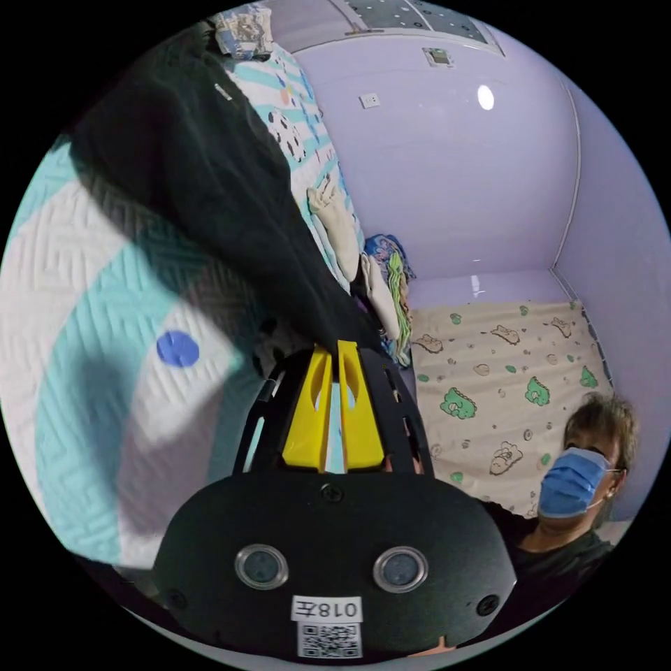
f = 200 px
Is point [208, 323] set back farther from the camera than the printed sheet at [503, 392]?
no
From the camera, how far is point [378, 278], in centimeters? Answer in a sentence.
Along the camera's viewing axis, point [378, 278] is 96.4 cm out.
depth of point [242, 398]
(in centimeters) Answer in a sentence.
Point [242, 398] is at a depth of 21.5 cm.
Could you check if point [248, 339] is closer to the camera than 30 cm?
yes
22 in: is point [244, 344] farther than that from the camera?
no
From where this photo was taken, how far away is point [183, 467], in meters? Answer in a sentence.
From the lens, point [183, 467] is about 0.119 m away.
